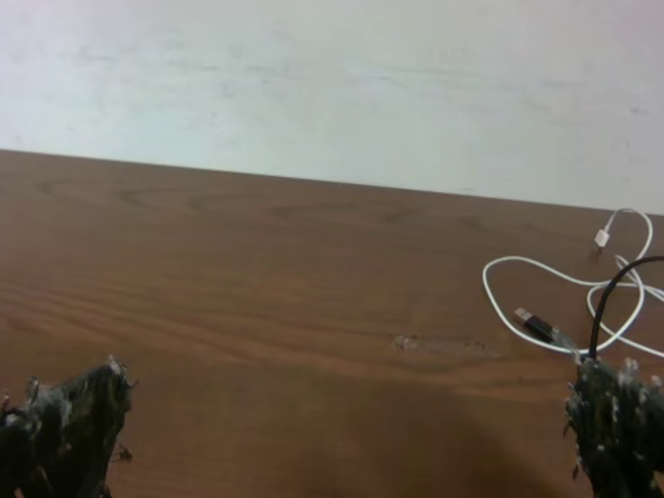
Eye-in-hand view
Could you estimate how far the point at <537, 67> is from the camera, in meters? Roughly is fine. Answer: 0.52 m
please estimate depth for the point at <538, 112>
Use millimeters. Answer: 543 mm
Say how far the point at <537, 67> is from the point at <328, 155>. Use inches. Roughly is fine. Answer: 11 in
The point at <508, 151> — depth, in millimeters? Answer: 572 mm
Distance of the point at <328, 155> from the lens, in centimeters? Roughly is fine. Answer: 61 cm
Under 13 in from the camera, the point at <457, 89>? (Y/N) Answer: N
